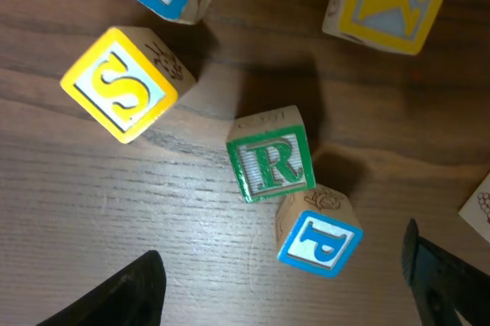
Operator: Suppose the green block at (268, 149) and the cube at (127, 81) swapped spots. In the image, which side of the cube at (127, 81) would the green block at (268, 149) then be on: right or left?
Robot: left
Operator: If I tell someone standing where the camera is to look left of the cube at (127, 81) to find the green block at (268, 149), is that correct advice?
Robot: no
